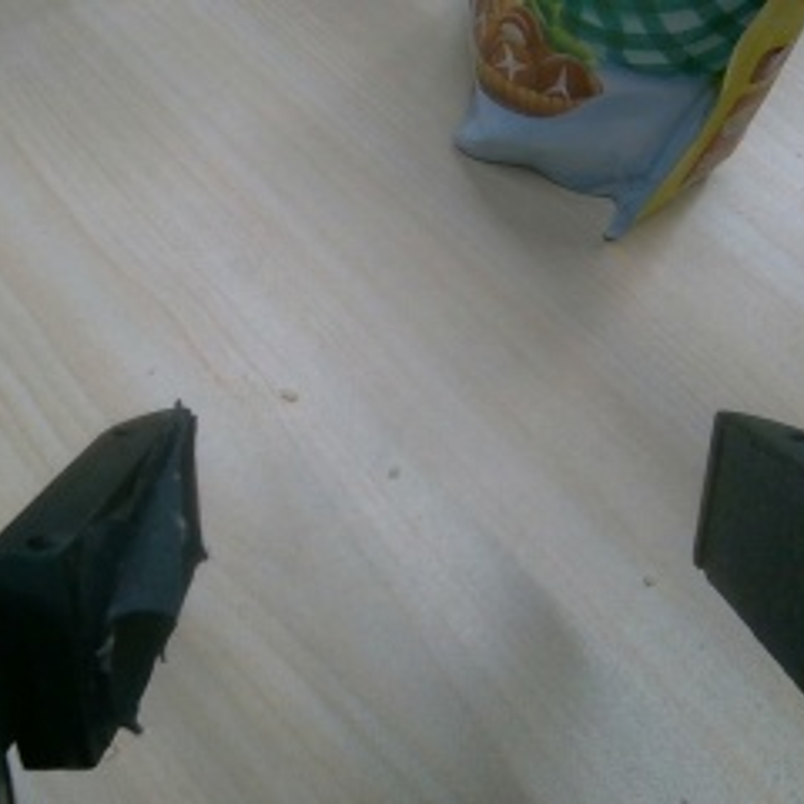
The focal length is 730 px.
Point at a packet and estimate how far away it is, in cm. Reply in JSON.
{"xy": [621, 82], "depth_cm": 14.4}
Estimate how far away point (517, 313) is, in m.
0.17
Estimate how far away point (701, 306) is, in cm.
17.2
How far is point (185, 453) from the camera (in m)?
0.09
